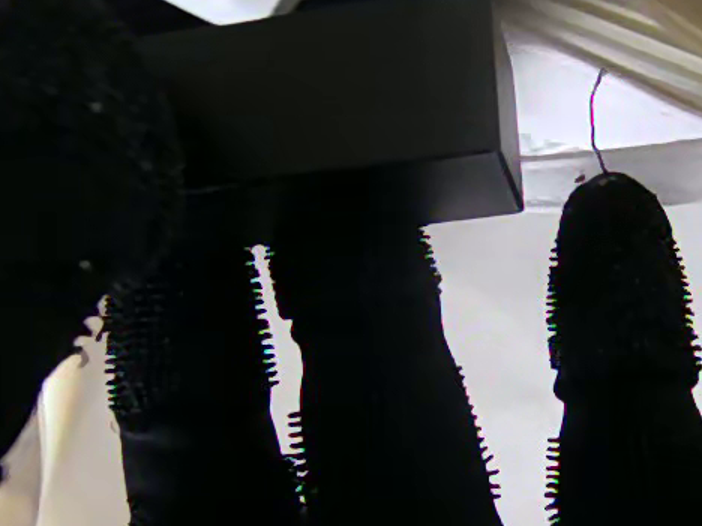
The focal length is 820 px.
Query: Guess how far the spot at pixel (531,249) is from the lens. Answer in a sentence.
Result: The distance from the camera to the spot at pixel (531,249) is 568 millimeters.
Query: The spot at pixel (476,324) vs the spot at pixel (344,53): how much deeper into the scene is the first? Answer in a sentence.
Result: Behind the spot at pixel (344,53), at a greater camera distance, sits the spot at pixel (476,324), by 495 millimeters.
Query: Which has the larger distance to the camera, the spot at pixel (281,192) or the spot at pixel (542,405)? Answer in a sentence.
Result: Of the pair the spot at pixel (281,192) and the spot at pixel (542,405), the one farther out is the spot at pixel (542,405).
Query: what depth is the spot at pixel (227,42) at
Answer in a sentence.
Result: In camera coordinates, the spot at pixel (227,42) has a depth of 114 millimeters.
